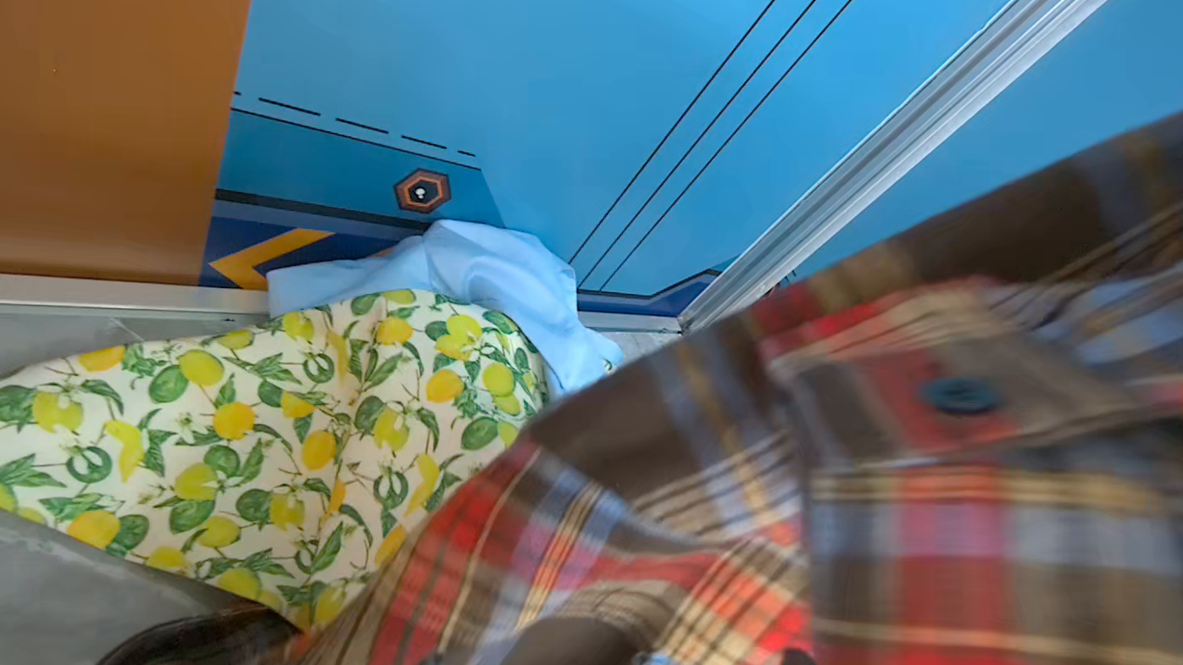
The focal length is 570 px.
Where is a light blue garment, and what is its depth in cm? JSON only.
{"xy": [480, 264], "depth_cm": 43.8}
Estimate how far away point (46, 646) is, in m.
0.288
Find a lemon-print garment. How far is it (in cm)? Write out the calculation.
Location: (249, 458)
Edges: (201, 338), (255, 599)
Span in the image = sqrt((255 - 201)^2 + (599 - 338)^2) = 267 px
Actual span: about 15.6 cm
Depth = focal length * actual span / span in the image = 570 * 15.6 / 267 = 33.3 cm
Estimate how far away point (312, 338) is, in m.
0.382
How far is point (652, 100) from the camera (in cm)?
48.0
